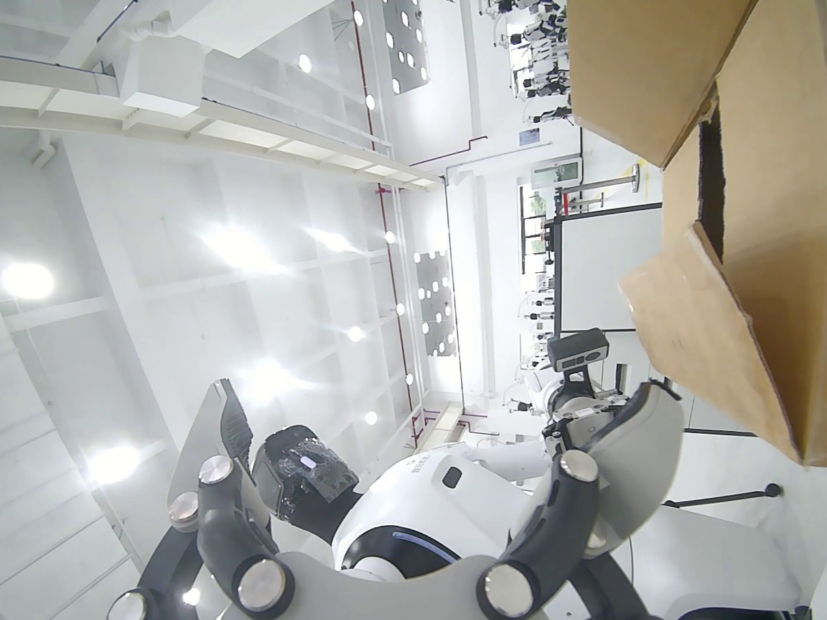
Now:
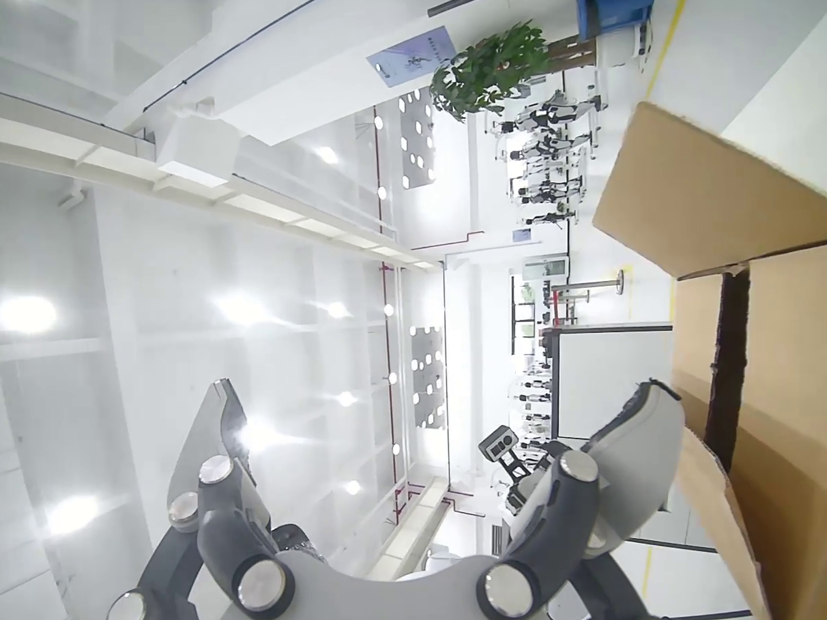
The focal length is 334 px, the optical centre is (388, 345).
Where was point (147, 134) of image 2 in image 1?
[105, 66]
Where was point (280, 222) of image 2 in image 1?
[263, 150]
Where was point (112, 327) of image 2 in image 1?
[114, 279]
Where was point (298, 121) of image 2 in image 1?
[264, 27]
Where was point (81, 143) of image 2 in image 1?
[39, 89]
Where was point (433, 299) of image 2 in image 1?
[436, 220]
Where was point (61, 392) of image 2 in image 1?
[80, 348]
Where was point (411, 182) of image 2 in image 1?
[402, 85]
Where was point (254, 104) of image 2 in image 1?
[212, 14]
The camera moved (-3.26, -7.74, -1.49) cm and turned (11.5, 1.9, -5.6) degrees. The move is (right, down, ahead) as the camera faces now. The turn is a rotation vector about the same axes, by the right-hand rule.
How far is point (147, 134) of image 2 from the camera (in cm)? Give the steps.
Same point in image 1: (105, 66)
Lens distortion: too large to triangulate
Estimated depth ≈ 279.2 cm
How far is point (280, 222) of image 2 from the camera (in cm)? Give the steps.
Same point in image 1: (263, 150)
Lens distortion: too large to triangulate
Estimated depth ≈ 403.0 cm
